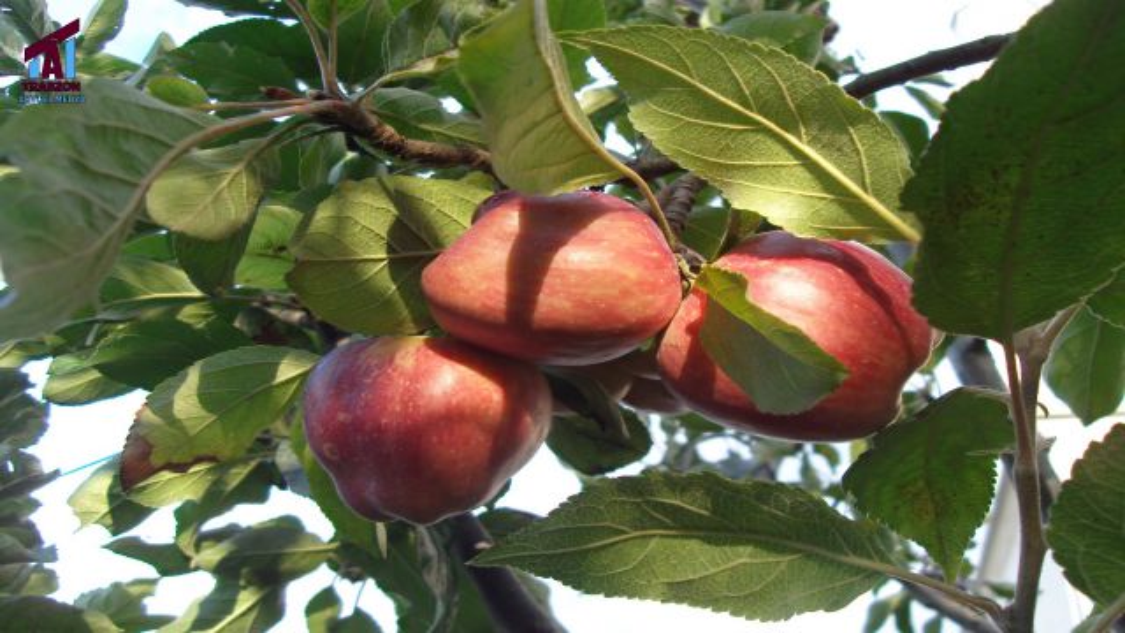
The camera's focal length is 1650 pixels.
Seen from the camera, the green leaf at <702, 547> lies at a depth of 44.6cm.
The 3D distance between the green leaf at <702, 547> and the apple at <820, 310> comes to 7.7cm.
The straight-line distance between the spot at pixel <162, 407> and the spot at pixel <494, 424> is 10.7cm.
